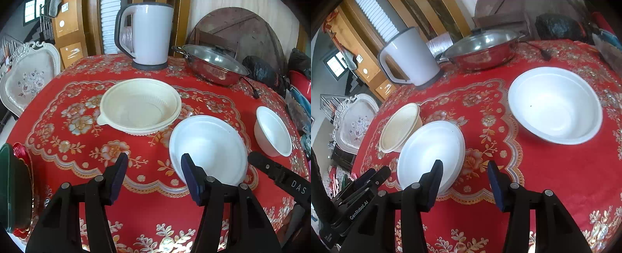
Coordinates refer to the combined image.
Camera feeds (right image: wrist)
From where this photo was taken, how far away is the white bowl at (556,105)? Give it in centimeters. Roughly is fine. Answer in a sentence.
Seen from the camera, the white bowl at (556,105) lies at a depth of 17 centimeters.

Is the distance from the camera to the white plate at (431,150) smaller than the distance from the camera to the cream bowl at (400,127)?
yes

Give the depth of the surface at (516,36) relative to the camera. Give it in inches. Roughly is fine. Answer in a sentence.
Looking through the camera, the surface at (516,36) is about 10 inches away.

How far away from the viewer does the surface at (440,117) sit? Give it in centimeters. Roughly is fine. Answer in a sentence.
The distance between the lens and the surface at (440,117) is 28 centimeters.

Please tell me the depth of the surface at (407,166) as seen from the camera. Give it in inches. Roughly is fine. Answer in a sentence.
The z-distance from the camera to the surface at (407,166) is 8 inches.

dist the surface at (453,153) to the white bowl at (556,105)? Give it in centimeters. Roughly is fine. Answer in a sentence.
A straight line from the surface at (453,153) to the white bowl at (556,105) would be 21 centimeters long.

